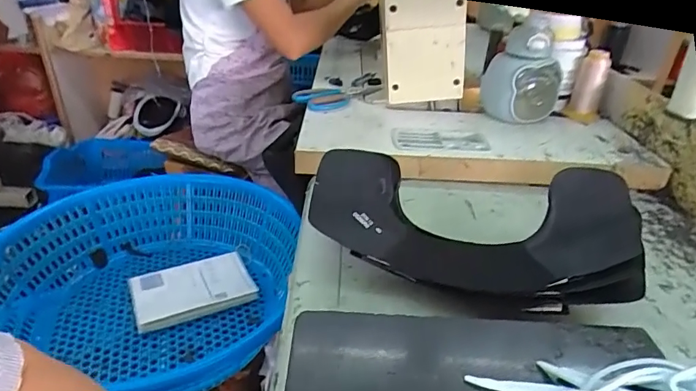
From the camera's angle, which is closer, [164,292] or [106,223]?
[164,292]

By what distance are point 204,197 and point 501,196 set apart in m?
0.613

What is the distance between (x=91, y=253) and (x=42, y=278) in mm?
101

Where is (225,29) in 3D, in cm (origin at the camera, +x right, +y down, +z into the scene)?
(-33.2, -44.8, 125.0)

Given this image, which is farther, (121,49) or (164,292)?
(121,49)

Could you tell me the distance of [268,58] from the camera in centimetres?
129.8

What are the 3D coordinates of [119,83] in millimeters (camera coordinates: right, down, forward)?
(-1196, -586, 2409)

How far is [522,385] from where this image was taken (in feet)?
1.116

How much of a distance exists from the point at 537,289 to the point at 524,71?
0.491 m

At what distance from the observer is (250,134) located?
1.191 m

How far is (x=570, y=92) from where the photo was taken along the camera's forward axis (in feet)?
2.943

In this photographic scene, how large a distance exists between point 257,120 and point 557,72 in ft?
2.348

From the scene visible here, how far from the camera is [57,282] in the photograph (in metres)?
0.844

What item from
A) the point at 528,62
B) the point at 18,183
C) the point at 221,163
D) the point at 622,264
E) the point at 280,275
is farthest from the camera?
the point at 18,183

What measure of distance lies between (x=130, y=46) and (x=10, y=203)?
804 mm

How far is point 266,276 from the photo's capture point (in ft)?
3.029

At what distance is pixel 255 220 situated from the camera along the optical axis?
3.185ft

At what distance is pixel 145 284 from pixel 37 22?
1.672 meters

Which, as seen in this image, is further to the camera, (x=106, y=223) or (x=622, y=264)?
(x=106, y=223)

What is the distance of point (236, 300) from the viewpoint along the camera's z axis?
2.689 ft

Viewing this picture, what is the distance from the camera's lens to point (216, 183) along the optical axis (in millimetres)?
993

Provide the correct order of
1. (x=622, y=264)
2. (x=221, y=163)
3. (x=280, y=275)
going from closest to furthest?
(x=622, y=264) < (x=280, y=275) < (x=221, y=163)

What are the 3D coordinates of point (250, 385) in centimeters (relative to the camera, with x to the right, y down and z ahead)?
(-15.7, 30.4, 73.7)
